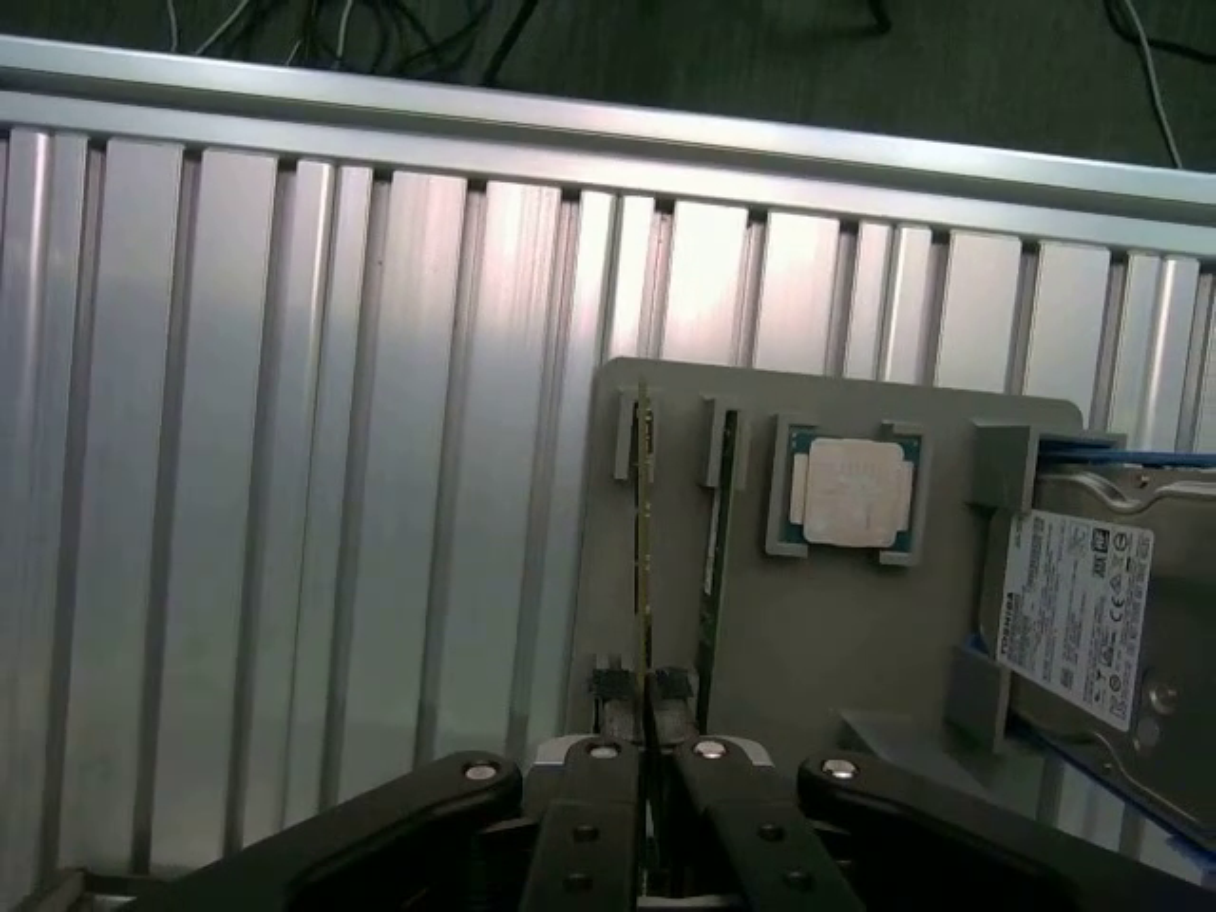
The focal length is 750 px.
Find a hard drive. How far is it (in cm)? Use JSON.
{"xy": [1099, 578], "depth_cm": 24.0}
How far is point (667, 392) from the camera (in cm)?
31.0
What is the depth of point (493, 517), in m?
0.319
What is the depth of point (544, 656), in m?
0.321
